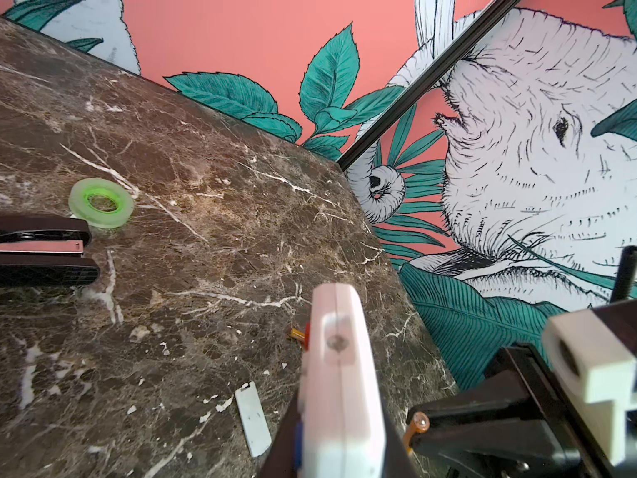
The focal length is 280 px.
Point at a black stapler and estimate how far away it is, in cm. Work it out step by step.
Location: (30, 238)
Edges: (20, 215), (21, 285)
Apparent size = sqrt((21 - 20)**2 + (285 - 215)**2) = 70 px
Actual size ~ 5.1 cm
Depth = focal length * actual size / apparent size = 280 * 5.1 / 70 = 20.4 cm
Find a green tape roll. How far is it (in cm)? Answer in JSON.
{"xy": [94, 186], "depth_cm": 28.4}
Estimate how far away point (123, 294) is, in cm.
26.4
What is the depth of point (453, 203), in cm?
74.9
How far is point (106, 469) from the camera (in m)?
0.20
